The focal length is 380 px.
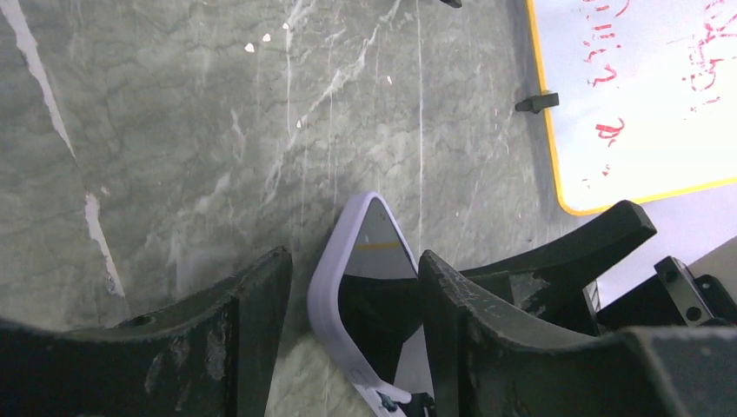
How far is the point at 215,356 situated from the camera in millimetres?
78

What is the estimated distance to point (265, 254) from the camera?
0.435 feet

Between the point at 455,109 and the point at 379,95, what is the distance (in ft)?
0.309

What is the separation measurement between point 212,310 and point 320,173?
0.322 feet

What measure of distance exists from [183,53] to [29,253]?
76mm

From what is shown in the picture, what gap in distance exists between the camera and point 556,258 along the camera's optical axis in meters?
0.189

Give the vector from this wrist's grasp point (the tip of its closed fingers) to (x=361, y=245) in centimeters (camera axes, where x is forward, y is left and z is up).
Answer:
(0.0, -0.4, 0.4)

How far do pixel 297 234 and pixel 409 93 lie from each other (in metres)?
0.125

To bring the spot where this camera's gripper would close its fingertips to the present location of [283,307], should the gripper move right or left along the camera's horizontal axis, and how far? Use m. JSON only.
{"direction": "left", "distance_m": 0.025}

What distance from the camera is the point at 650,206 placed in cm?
56.6

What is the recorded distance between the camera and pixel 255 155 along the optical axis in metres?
0.147

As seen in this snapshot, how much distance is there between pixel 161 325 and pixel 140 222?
53 mm

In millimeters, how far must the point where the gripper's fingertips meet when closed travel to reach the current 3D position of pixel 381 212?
33

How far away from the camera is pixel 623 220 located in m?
0.179

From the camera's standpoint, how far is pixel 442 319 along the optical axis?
10.0 cm

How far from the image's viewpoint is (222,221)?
13.4 centimetres

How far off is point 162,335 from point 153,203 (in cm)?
6.7

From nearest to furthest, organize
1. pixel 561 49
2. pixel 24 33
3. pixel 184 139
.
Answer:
1. pixel 24 33
2. pixel 184 139
3. pixel 561 49

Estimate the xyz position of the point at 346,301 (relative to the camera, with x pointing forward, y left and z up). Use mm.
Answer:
(129, 7, -31)

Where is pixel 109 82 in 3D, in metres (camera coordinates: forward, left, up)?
(0.110, 0.076, 0.038)

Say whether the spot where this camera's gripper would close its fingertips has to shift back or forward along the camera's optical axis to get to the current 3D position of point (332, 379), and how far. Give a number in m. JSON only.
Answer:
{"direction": "forward", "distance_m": 0.020}

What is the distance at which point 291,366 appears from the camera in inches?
6.01

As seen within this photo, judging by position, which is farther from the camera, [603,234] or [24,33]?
[603,234]

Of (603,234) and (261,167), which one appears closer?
(261,167)

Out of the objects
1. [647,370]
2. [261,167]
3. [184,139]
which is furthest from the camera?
[261,167]

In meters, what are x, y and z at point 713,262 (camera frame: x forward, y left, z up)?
(0.163, -0.152, -0.023)
